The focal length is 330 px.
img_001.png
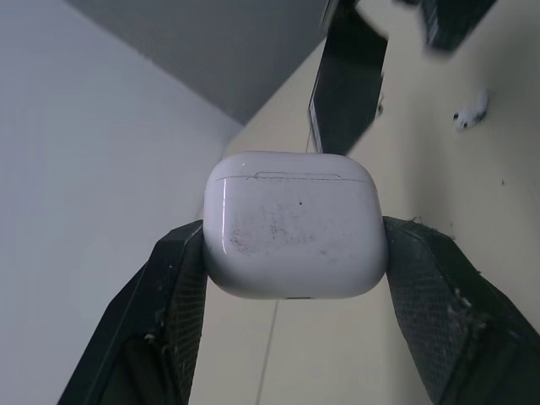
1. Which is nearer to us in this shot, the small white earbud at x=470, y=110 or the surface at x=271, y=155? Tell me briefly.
Should be the surface at x=271, y=155.
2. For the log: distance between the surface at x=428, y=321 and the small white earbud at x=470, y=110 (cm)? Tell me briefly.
17.5 centimetres or so.
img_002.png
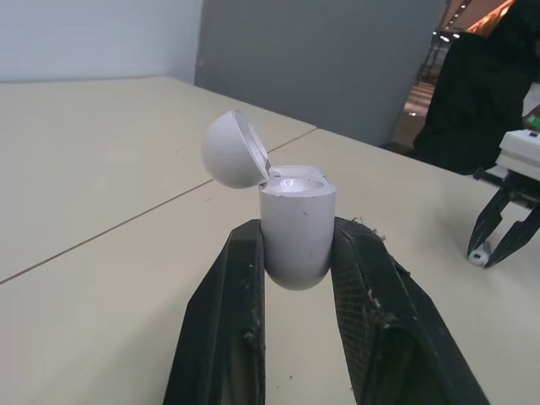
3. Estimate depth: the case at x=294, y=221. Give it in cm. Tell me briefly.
8.0 centimetres from the camera.
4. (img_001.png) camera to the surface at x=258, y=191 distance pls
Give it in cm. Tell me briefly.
Depth: 9.1 centimetres.
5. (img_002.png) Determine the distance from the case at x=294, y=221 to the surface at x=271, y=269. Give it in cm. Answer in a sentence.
That's roughly 1.5 centimetres.
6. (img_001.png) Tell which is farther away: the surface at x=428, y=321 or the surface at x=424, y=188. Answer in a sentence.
The surface at x=424, y=188, it's more distant.
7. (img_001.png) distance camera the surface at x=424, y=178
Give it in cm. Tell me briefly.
Around 20.8 centimetres.
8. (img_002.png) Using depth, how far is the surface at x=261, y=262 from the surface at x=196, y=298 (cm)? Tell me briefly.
Around 1.6 centimetres, point to point.
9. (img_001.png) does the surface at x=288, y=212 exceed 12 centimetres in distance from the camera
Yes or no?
no
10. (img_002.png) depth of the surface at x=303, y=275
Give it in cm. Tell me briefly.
Roughly 8.5 centimetres from the viewpoint.
